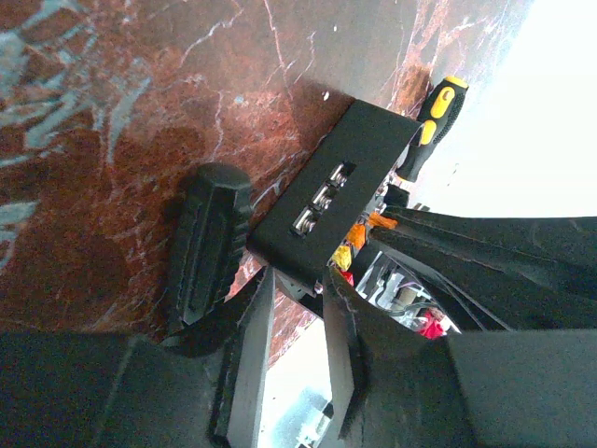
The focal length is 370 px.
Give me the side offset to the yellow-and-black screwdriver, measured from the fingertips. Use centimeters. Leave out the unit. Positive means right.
10.9
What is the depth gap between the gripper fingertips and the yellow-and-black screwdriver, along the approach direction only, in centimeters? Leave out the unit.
15.0
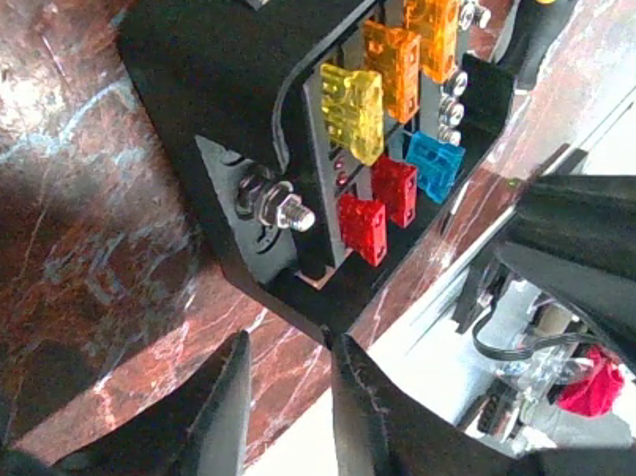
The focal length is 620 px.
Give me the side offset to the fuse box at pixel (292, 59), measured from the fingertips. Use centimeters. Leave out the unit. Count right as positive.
0.6
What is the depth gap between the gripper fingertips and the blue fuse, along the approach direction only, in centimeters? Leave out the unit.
3.0
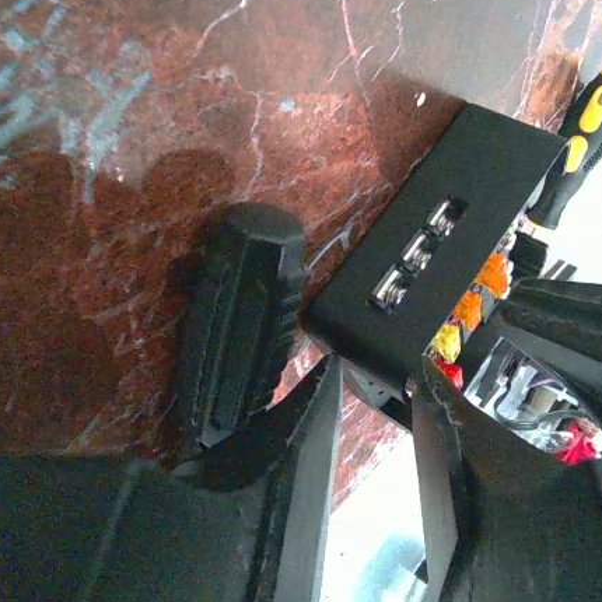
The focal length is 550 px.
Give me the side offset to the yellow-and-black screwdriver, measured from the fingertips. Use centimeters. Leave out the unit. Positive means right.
10.9
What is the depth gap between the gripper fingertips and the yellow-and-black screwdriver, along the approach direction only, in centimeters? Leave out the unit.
14.8
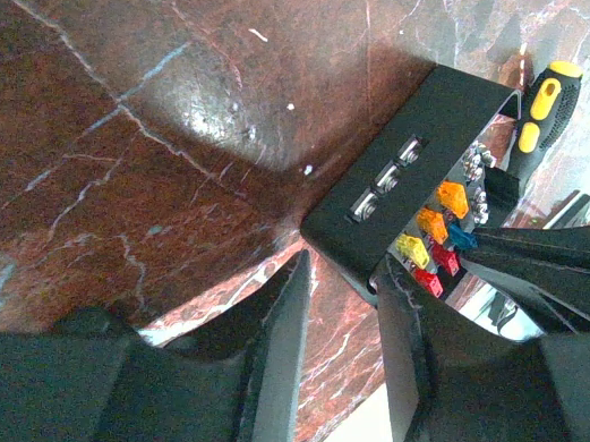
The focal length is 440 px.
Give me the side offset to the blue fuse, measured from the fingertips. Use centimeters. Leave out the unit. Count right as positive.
5.7
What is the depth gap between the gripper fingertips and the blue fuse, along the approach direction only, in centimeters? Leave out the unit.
2.6
